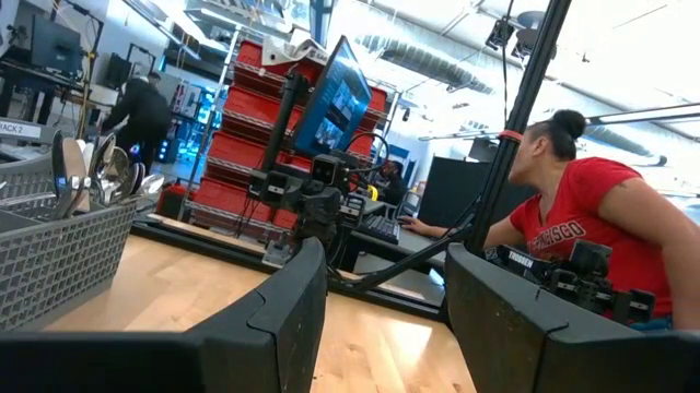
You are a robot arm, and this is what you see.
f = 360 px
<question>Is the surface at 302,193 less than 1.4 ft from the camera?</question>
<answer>Nope</answer>
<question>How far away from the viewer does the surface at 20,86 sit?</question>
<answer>The camera is 11.0 ft from the surface at 20,86.</answer>
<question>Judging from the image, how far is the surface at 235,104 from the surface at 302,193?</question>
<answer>Close to 7.2 ft.</answer>
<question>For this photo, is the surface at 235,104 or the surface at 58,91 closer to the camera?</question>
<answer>The surface at 235,104 is nearer the lens.</answer>
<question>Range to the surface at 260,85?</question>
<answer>Approximately 8.4 ft.</answer>
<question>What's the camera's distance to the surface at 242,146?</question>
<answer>Maybe 8.6 ft.</answer>
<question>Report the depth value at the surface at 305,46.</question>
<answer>Somewhere near 8.0 ft.</answer>
